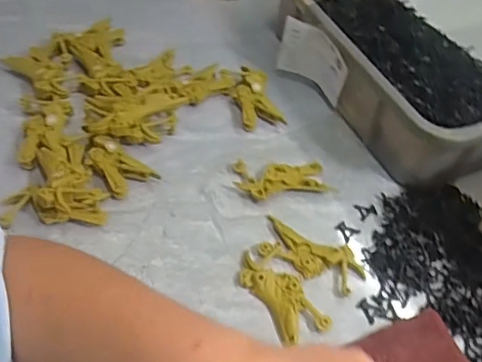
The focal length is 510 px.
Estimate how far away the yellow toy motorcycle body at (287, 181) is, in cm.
53.6
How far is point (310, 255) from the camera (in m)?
0.472
